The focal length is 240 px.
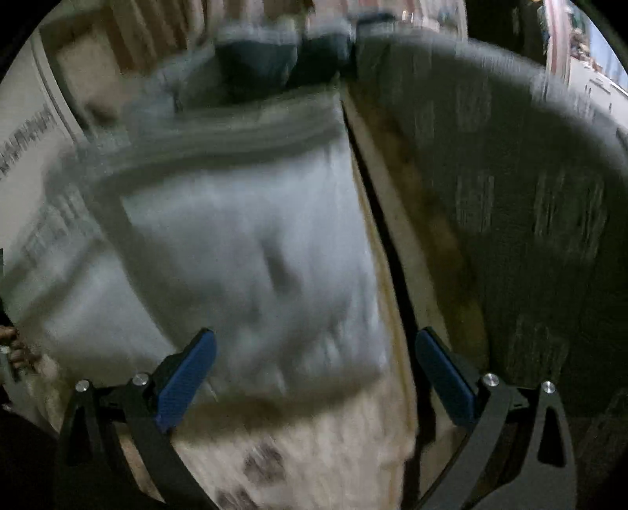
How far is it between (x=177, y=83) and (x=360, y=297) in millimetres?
1316

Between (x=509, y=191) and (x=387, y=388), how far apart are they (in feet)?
0.756

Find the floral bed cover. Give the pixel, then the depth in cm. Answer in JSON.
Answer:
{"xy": [325, 443], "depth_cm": 18.6}

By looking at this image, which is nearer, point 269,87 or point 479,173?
point 479,173

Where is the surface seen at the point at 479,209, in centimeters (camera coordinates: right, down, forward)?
(18.4, -5.3, 22.1)

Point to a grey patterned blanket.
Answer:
[530, 216]

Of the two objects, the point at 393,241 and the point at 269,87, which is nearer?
the point at 393,241

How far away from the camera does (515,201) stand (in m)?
0.164

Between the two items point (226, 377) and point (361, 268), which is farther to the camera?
point (361, 268)

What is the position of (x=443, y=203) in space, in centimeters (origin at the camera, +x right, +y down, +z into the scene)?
(17.9, -7.4, 29.6)

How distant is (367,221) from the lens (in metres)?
0.337

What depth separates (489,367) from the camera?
18.1 cm

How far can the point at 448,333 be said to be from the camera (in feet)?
0.722

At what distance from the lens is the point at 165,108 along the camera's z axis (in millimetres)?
862

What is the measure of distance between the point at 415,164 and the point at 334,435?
410 mm

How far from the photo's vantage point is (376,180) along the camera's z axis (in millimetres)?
377

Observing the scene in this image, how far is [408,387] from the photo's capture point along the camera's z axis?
201 mm

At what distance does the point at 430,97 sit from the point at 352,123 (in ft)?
0.818

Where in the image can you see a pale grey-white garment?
[243, 251]

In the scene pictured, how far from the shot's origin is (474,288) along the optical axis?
233mm
